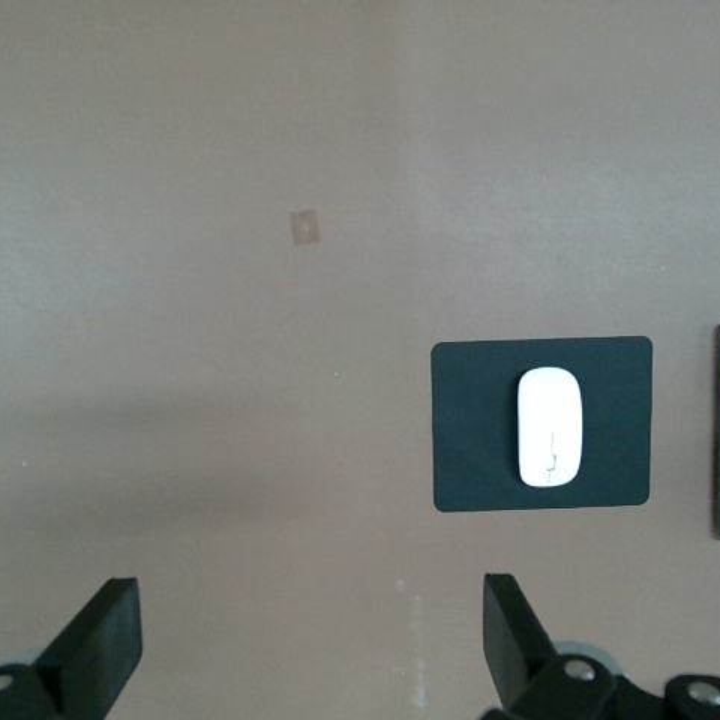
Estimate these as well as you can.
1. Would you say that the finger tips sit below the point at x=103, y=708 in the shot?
No.
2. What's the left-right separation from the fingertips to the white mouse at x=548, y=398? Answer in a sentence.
The left-right offset of the white mouse at x=548, y=398 with respect to the end effector is 18.9 centimeters to the right.
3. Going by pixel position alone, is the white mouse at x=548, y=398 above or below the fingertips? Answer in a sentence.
In the shot, the white mouse at x=548, y=398 is above the fingertips.
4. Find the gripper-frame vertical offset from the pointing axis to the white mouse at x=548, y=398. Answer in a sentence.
In end-effector coordinates, the vertical delta from the gripper's pointing axis to the white mouse at x=548, y=398 is 0.1 centimeters up.
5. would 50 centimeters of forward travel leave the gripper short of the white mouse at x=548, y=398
No
